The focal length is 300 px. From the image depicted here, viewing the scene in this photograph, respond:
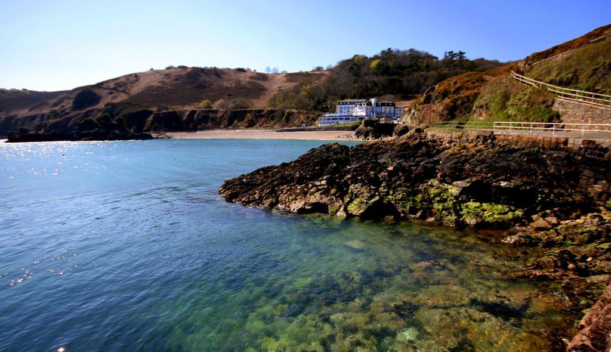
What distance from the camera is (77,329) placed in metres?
8.49

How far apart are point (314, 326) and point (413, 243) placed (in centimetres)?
690

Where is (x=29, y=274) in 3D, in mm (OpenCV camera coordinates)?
(-11096, 3971, 11891)

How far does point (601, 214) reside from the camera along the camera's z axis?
1278 cm

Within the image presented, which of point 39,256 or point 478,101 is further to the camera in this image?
point 478,101

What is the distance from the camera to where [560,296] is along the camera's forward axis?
8656 mm

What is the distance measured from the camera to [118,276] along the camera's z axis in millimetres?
11547

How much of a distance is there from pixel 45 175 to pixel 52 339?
133 ft

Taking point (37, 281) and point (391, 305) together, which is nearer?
point (391, 305)

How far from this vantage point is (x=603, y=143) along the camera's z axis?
15055mm

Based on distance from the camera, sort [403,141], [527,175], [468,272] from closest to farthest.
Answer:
[468,272] → [527,175] → [403,141]

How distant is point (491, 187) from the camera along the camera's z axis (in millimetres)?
15773

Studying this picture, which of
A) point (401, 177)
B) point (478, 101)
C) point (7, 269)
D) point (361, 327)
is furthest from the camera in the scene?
point (478, 101)

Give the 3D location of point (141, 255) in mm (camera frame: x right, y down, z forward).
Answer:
(-7500, 3607, 13492)

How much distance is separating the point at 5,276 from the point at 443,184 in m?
21.2

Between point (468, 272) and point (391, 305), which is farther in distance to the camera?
point (468, 272)

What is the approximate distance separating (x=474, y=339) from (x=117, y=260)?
1367 cm

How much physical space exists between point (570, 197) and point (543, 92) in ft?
75.5

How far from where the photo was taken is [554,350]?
673 centimetres

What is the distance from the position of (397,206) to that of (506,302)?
8814 mm

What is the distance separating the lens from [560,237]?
12.1 m

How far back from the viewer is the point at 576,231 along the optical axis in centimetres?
1200

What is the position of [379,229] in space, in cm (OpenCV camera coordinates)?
(382, 274, 1520)
